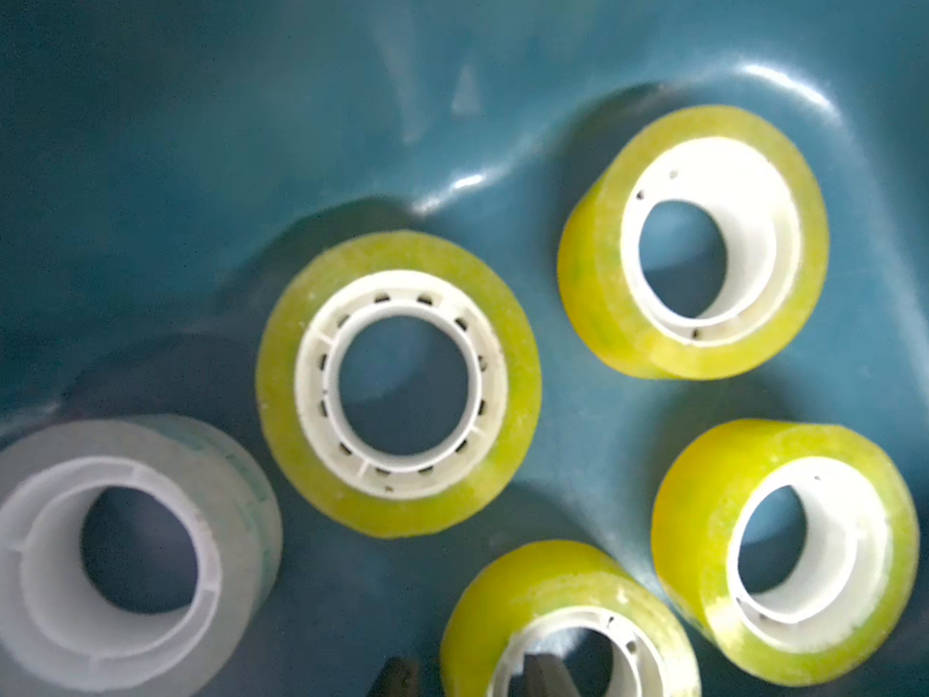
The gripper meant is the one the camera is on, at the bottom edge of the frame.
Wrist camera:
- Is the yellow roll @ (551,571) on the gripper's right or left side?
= right
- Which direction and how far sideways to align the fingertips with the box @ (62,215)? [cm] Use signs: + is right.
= -6.6
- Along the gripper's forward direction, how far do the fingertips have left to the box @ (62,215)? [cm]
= 2.3
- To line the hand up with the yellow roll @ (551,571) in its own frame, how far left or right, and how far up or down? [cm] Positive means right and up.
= 1.7, 2.1
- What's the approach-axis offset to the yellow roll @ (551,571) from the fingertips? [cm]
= 0.8
